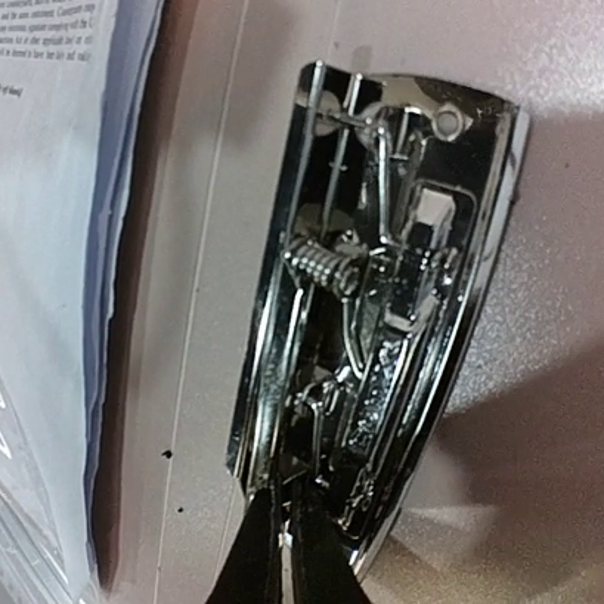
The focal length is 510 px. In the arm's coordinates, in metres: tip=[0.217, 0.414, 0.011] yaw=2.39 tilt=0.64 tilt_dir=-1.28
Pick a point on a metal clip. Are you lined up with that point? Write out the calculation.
Metal clip: pixel (400, 172)
Spot straight below the gripper: (298, 496)
Gap right in the picture: about 0.021 m
Gap up in the picture: about 0.066 m
Picture right, in the arm's axes = (cos(yaw), sin(yaw)) = (cos(2.39), sin(2.39)) = (-0.731, 0.683)
Picture up, in the arm's axes = (-sin(yaw), cos(yaw)) = (-0.683, -0.731)
Move = gap right * picture right + gap up * picture up = 0.021 * (-0.731, 0.683) + 0.066 * (-0.683, -0.731) = (-0.060, -0.034) m
New position = tip + move = (0.217, 0.414) + (-0.060, -0.034) = (0.157, 0.380) m
Length of the move = sqrt((-0.060)^2 + (-0.034)^2) = 0.069 m
Lined up (within 0.02 m)? 0.069 >= 0.02, so no
